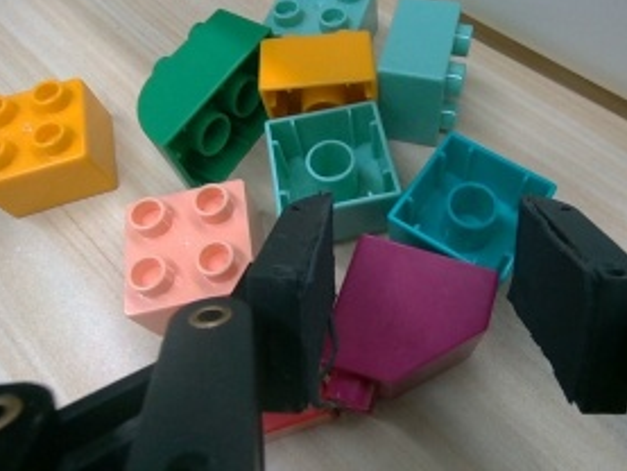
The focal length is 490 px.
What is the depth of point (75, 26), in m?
0.189
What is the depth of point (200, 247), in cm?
11.7
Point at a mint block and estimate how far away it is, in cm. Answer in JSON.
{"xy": [333, 166], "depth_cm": 14.1}
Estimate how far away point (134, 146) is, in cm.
16.1
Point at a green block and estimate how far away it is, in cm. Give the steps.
Position in the image: (204, 98)
Edges: (173, 52), (258, 137)
Size in the image = √((258 − 173)² + (137 − 52)²) = 120 px
Real size ≈ 3.5 cm
Distance = focal length × real size ÷ size in the image = 490 × 3.5 ÷ 120 = 14.3 cm
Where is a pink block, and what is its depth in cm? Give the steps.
Position in the image: (189, 250)
Edges: (126, 270), (252, 244)
Size in the image = √((252 − 126)² + (270 − 244)²) = 129 px
Real size ≈ 3.0 cm
Distance = focal length × real size ÷ size in the image = 490 × 3.0 ÷ 129 = 11.4 cm
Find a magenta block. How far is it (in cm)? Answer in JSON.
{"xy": [408, 311], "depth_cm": 9.5}
